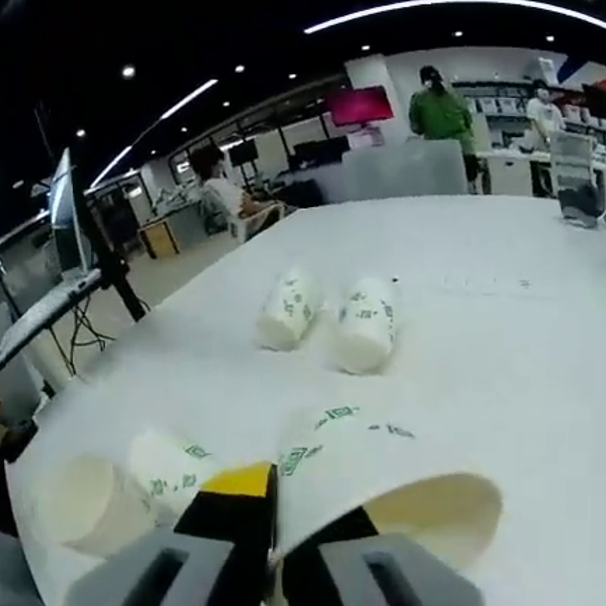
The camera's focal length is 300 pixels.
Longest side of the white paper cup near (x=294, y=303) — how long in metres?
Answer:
0.11 m
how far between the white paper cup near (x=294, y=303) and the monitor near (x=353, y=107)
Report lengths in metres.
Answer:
2.65 m
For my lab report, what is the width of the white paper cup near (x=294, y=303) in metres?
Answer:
0.06 m
